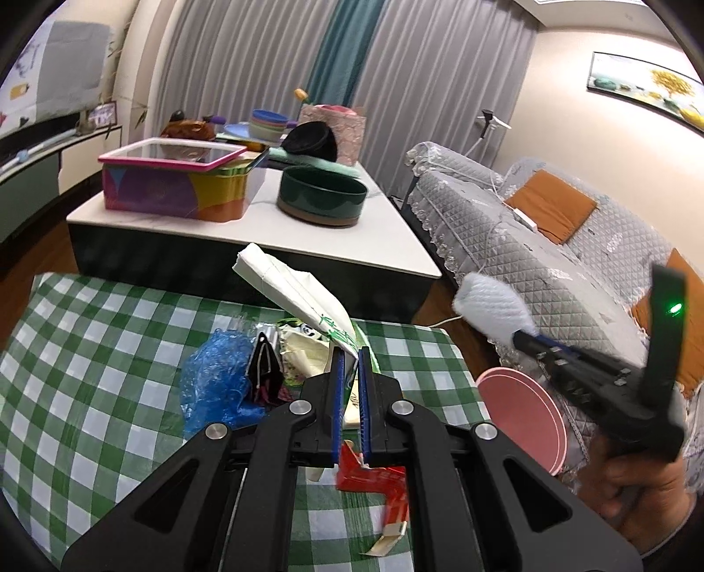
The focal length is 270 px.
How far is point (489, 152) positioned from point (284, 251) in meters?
2.40

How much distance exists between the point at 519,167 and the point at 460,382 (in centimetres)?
189.4

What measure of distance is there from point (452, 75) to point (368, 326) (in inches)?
89.98

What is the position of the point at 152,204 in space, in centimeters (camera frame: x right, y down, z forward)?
(-27.1, -11.2, 28.3)

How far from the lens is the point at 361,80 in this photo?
1.59m

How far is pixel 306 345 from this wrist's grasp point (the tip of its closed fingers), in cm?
16.5

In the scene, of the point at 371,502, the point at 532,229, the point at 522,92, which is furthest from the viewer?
the point at 522,92

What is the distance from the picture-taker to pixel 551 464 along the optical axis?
0.31 metres

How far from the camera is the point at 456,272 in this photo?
1133 millimetres

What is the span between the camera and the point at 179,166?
0.24 meters

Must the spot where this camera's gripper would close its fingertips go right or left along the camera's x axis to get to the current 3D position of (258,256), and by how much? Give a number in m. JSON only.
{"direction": "left", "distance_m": 0.041}

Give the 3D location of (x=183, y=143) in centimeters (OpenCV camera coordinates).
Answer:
(-27.8, -23.5, 33.5)

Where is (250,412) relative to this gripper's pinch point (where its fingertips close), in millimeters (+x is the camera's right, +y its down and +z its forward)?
(-90, 76, 78)

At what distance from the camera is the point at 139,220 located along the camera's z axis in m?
0.27

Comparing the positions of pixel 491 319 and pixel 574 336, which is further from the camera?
pixel 574 336

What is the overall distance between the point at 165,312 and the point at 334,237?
25.8 centimetres

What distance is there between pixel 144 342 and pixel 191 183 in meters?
0.20

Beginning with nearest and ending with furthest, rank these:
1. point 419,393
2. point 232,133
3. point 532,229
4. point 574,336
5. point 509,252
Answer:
point 419,393 → point 574,336 → point 232,133 → point 509,252 → point 532,229

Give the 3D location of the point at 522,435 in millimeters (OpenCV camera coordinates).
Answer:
(372, 324, 438)

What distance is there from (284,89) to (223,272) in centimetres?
191.1

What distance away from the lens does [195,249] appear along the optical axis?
11.71 inches

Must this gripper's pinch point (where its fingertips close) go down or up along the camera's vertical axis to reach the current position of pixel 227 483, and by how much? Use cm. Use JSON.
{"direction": "down", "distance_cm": 1.9}

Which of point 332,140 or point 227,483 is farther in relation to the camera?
point 332,140

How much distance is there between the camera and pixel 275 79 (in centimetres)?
149.2

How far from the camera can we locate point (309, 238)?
354 millimetres

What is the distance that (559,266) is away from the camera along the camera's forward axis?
0.74 metres

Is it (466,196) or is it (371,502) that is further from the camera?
(466,196)
